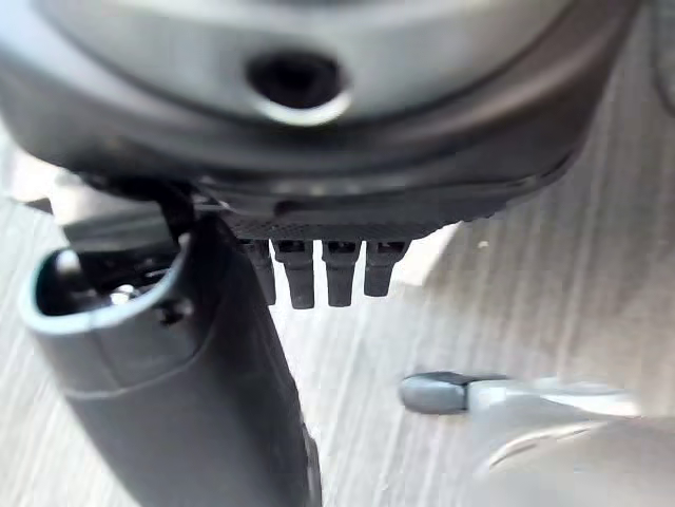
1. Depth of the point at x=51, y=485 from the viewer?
About 62.3cm.
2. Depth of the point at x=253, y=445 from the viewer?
About 7.0cm.
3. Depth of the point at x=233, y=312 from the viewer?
About 6.2cm.
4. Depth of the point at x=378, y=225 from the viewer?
About 8.1cm.
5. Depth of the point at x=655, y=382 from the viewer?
About 55.1cm.
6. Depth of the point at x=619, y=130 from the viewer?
About 61.6cm.
